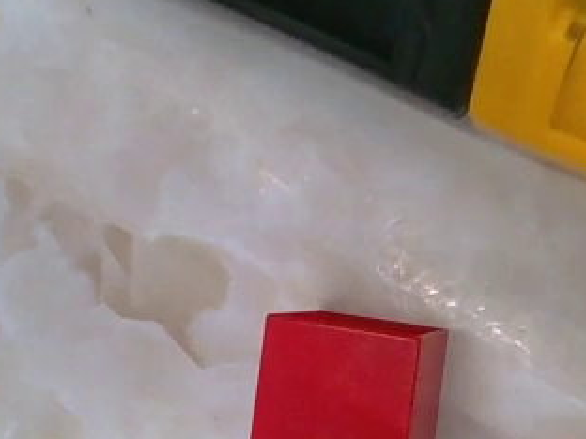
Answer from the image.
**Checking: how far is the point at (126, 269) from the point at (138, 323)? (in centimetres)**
Approximately 1.5 centimetres

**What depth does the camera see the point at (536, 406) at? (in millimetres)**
Approximately 157 millimetres

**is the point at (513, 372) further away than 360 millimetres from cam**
No

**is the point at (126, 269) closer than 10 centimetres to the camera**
No

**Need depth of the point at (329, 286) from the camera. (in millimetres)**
Approximately 177 millimetres

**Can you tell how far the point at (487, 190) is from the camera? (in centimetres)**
Approximately 16.6 centimetres

